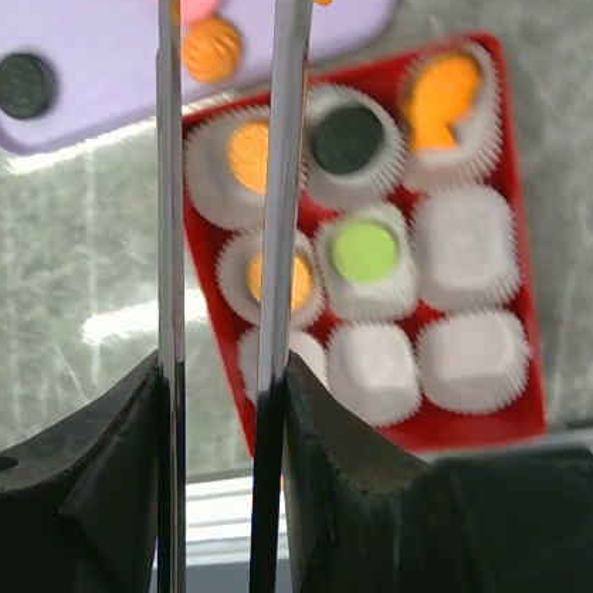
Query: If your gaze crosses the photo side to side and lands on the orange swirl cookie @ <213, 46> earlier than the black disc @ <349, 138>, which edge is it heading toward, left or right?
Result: Right.
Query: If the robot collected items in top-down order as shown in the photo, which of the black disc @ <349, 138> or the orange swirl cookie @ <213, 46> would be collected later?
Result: The black disc.
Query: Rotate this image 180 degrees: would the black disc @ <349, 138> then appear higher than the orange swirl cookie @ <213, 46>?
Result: Yes.
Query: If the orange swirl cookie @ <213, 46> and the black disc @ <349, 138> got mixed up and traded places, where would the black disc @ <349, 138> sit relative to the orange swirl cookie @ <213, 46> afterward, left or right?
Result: Left.
